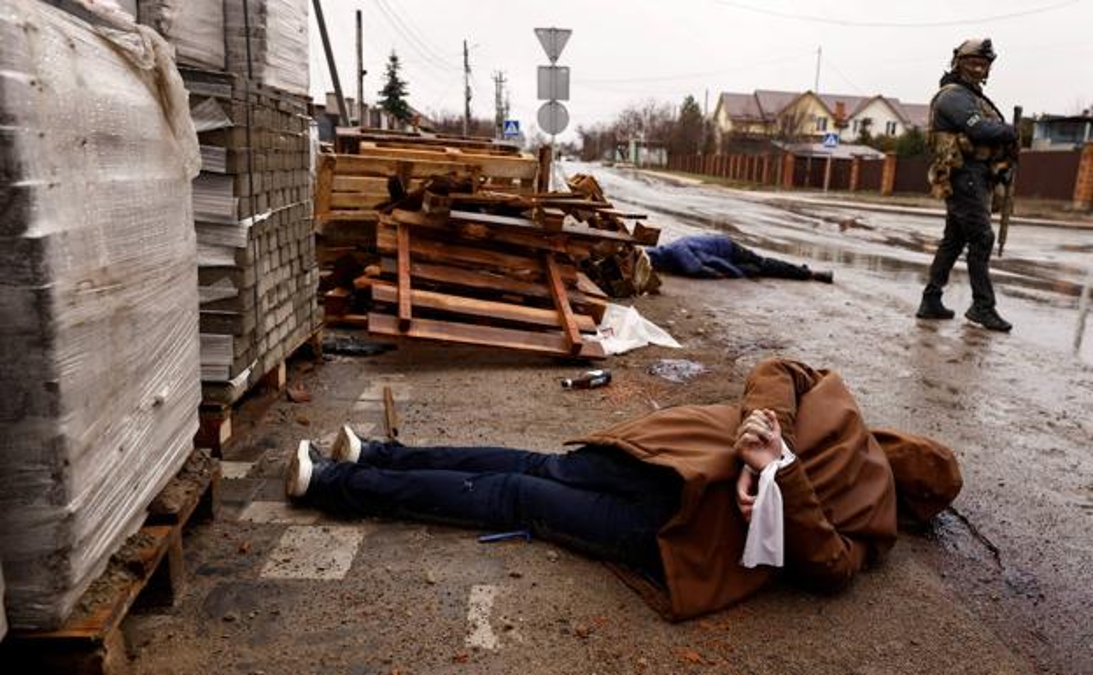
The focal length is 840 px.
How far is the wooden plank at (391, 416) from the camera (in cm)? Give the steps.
Endpoints: (387, 385), (392, 440)
Actual size ≈ 29.6 cm
Size in pixels = sqrt((392 - 387)^2 + (440 - 385)^2) = 55 px
Depth = focal length * actual size / size in pixels = 840 * 29.6 / 55 = 452.1 cm
